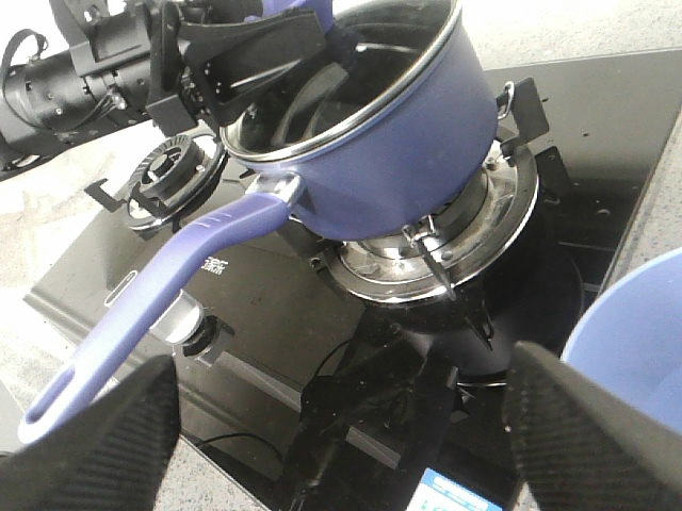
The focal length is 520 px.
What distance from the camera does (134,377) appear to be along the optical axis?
0.328 feet

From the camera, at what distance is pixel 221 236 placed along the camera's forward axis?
25.8 cm

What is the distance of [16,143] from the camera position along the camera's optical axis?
32.7 cm

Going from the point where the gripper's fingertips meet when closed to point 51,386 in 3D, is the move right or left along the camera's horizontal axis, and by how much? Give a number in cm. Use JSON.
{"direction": "left", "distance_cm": 12.3}

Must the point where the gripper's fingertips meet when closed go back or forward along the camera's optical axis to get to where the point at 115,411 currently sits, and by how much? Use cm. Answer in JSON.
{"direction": "back", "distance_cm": 3.0}

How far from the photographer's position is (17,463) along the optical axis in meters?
0.074

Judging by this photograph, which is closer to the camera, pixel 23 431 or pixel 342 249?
pixel 23 431

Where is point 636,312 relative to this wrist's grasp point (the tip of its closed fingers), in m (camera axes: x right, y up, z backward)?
(0.123, 0.003, -0.106)

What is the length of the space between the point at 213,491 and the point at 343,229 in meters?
0.200

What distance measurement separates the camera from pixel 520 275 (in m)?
0.332

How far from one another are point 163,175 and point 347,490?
49.3 centimetres

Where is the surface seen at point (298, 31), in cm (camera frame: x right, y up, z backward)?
(-2.4, 11.0, -27.1)

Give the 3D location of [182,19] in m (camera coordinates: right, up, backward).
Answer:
(-0.087, 0.120, -0.281)

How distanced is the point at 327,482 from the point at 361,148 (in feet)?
0.648

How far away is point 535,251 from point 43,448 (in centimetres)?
31.1

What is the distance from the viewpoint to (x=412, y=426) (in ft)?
1.004

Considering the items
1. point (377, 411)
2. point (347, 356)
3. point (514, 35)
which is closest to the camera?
point (377, 411)

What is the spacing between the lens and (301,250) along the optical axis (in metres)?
0.439

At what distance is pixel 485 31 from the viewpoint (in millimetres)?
546

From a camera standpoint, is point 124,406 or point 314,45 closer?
point 124,406

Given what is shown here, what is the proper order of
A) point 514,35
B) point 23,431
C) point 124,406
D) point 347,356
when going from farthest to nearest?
point 514,35 → point 347,356 → point 23,431 → point 124,406

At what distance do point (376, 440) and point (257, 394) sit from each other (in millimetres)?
114

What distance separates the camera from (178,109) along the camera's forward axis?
0.263 meters

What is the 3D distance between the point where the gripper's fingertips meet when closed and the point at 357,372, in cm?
24.2

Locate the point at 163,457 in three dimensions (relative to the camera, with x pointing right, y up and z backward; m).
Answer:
(-0.036, -0.042, -0.104)

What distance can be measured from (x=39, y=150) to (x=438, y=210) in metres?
0.258

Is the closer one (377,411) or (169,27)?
(169,27)
